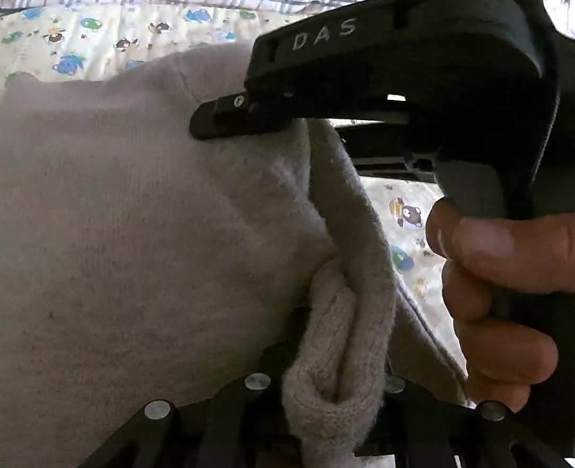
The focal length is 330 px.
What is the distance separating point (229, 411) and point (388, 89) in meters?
0.096

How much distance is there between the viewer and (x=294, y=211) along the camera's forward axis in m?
0.126

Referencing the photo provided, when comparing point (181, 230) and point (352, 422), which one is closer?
point (352, 422)

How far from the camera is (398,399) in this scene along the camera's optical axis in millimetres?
76

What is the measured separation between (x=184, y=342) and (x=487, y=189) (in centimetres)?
11.6

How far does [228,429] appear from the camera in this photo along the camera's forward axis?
0.221 ft

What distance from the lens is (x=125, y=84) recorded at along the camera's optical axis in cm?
18.5

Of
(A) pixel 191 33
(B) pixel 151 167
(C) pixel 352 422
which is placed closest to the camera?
(C) pixel 352 422

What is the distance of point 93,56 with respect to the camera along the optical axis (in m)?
0.264

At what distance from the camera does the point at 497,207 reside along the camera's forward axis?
0.268ft

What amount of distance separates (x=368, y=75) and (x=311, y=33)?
0.020 metres

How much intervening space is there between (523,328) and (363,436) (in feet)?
0.189

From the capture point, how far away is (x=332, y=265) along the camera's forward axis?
0.385 ft

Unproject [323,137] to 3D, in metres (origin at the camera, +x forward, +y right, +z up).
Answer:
(0.132, 0.015, 0.040)

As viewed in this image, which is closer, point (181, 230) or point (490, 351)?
point (490, 351)

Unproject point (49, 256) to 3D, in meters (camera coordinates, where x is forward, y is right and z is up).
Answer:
(0.115, -0.105, -0.009)

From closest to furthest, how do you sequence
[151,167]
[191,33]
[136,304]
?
[136,304] → [151,167] → [191,33]

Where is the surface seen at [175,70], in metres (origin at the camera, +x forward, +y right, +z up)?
(0.177, -0.072, 0.100)

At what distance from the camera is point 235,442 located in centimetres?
6.3

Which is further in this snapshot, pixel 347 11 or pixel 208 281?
pixel 208 281

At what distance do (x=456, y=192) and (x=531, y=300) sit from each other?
0.043 metres

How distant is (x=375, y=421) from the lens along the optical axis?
75 millimetres
